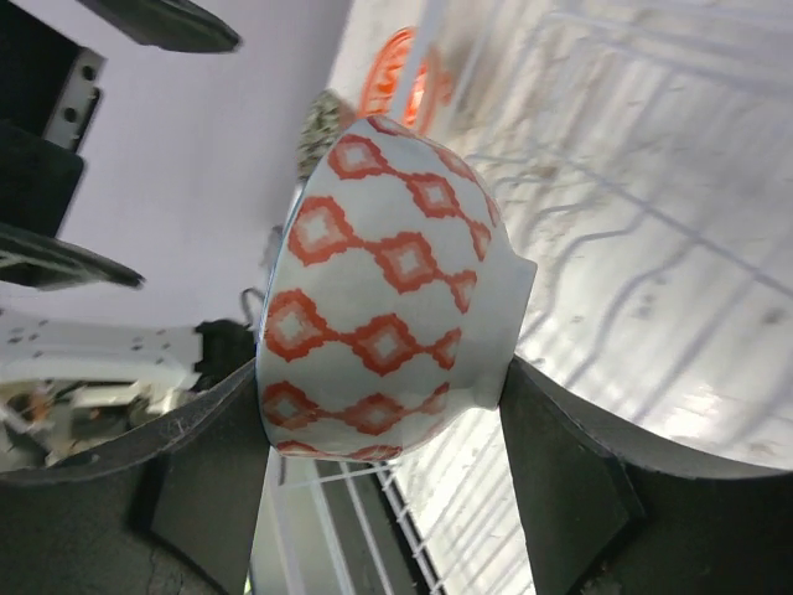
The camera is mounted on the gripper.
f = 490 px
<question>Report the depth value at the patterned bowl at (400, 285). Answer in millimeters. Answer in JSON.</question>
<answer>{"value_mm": 117}</answer>
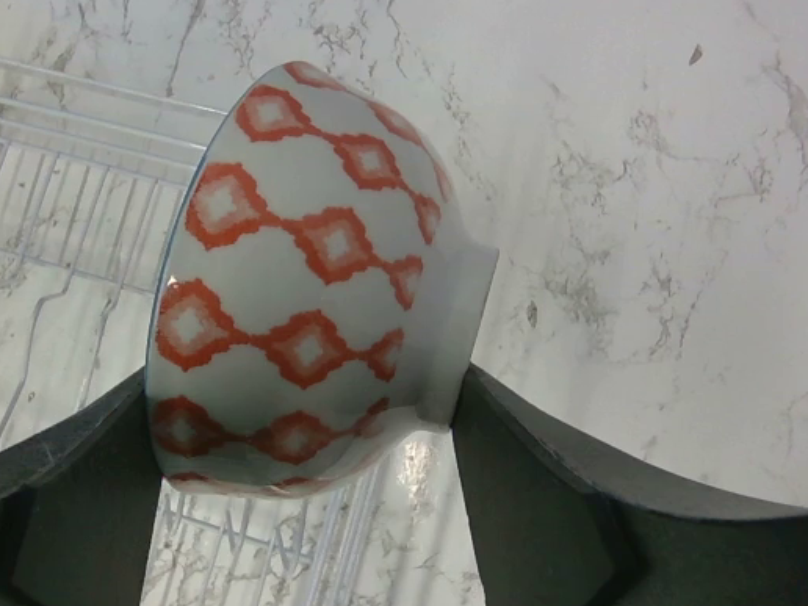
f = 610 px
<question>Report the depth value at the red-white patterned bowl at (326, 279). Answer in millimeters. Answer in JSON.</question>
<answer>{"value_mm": 117}</answer>
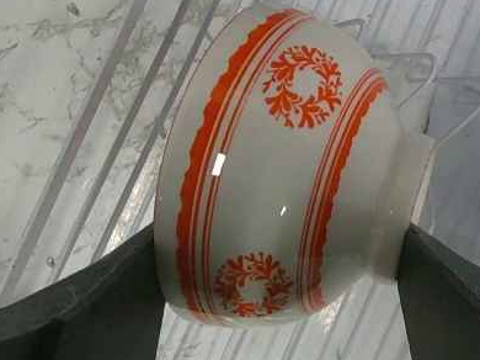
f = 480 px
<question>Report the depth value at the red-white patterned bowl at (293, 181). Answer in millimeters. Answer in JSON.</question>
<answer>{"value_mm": 123}</answer>
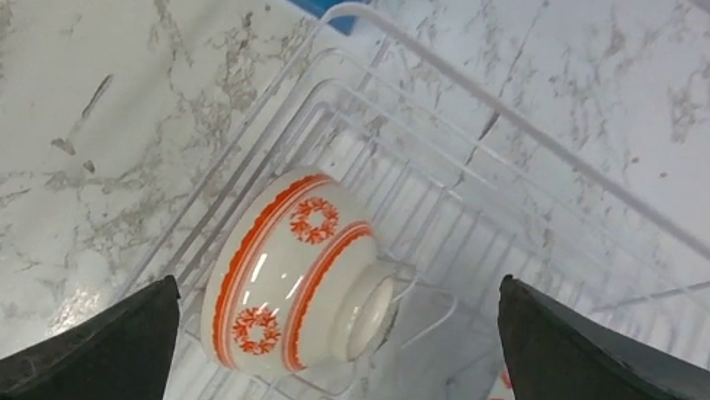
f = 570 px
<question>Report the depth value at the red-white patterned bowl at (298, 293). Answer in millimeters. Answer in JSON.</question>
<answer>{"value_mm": 253}</answer>
